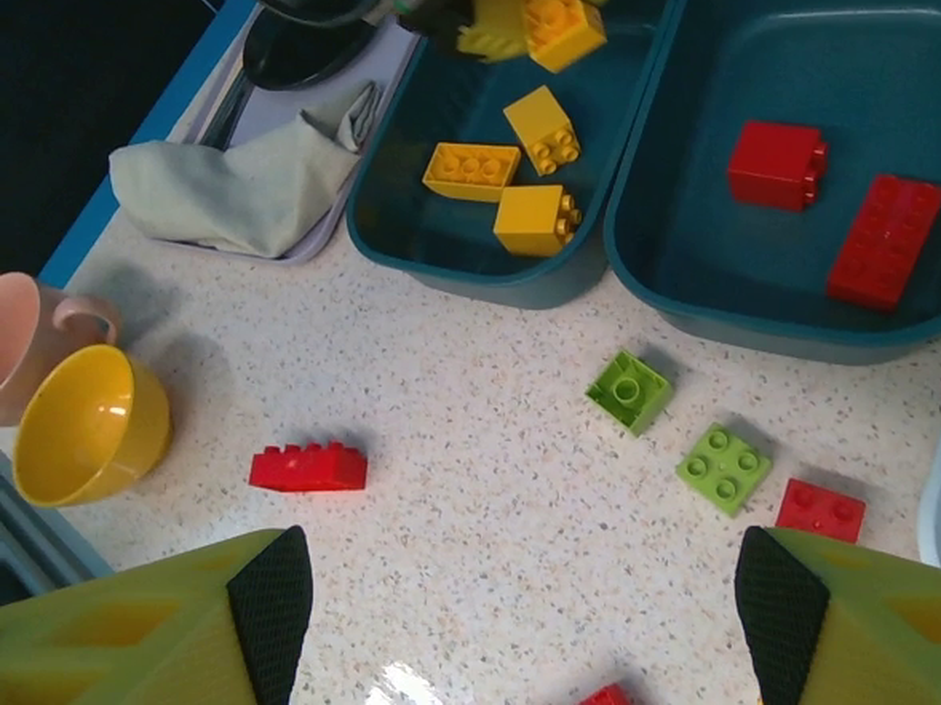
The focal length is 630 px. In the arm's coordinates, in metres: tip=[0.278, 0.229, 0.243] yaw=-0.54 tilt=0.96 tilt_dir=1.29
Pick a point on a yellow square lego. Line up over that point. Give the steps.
Yellow square lego: pixel (537, 117)
Where the gripper would land: (700, 605)
Error right in the image ≈ -0.056 m
Error up in the image ≈ 0.281 m
Image right, in the arm's axes = (cos(yaw), sin(yaw)) = (cos(-0.54), sin(-0.54)) = (0.858, -0.514)
Image up, in the arm's axes = (-sin(yaw), cos(yaw)) = (0.514, 0.858)
Move = error right * image right + error up * image up = -0.056 * (0.858, -0.514) + 0.281 * (0.514, 0.858) = (0.096, 0.270) m
New position = tip + move = (0.278, 0.229) + (0.096, 0.270) = (0.374, 0.499) m
Distance to move = sqrt(0.096^2 + 0.270^2) = 0.287 m
Already lined up (within 0.02 m)? 0.287 >= 0.02, so no
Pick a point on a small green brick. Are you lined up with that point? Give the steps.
Small green brick: pixel (722, 466)
Where the gripper would land: (700, 605)
Error right in the image ≈ 0.020 m
Error up in the image ≈ 0.058 m
Image right, in the arm's axes = (cos(yaw), sin(yaw)) = (cos(-0.54), sin(-0.54)) = (0.858, -0.514)
Image up, in the arm's axes = (-sin(yaw), cos(yaw)) = (0.514, 0.858)
Move = error right * image right + error up * image up = 0.020 * (0.858, -0.514) + 0.058 * (0.514, 0.858) = (0.047, 0.039) m
New position = tip + move = (0.278, 0.229) + (0.047, 0.039) = (0.325, 0.268) m
Distance to move = sqrt(0.047^2 + 0.039^2) = 0.061 m
Lined up (within 0.02 m)? 0.061 >= 0.02, so no
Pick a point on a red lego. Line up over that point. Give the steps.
Red lego: pixel (871, 272)
Where the gripper would land: (700, 605)
Error right in the image ≈ 0.102 m
Error up in the image ≈ 0.141 m
Image right, in the arm's axes = (cos(yaw), sin(yaw)) = (cos(-0.54), sin(-0.54)) = (0.858, -0.514)
Image up, in the arm's axes = (-sin(yaw), cos(yaw)) = (0.514, 0.858)
Move = error right * image right + error up * image up = 0.102 * (0.858, -0.514) + 0.141 * (0.514, 0.858) = (0.160, 0.069) m
New position = tip + move = (0.278, 0.229) + (0.160, 0.069) = (0.438, 0.298) m
Distance to move = sqrt(0.160^2 + 0.069^2) = 0.174 m
Already lined up (within 0.02 m)? 0.174 >= 0.02, so no
